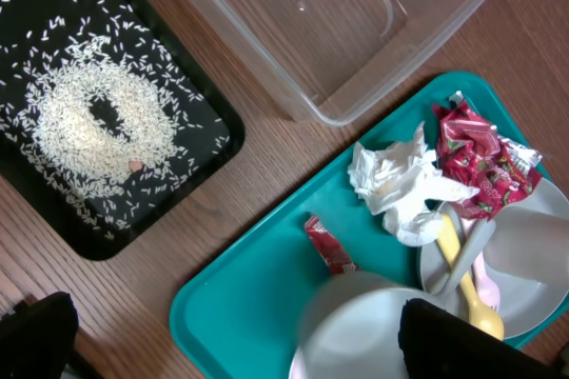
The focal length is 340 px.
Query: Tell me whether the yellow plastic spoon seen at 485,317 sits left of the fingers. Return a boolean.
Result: False
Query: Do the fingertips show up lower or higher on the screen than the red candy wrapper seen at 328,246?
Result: Lower
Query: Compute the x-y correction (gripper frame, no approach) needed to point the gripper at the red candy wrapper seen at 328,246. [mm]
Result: 90 mm to the right and 131 mm down
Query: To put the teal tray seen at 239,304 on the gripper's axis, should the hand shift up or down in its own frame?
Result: Down
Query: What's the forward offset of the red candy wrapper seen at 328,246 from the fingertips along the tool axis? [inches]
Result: 8.4 in
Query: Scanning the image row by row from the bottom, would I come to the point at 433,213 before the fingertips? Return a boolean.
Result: False
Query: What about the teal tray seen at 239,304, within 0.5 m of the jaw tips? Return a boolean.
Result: True
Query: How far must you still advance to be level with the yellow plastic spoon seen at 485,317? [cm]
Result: 19.4 cm
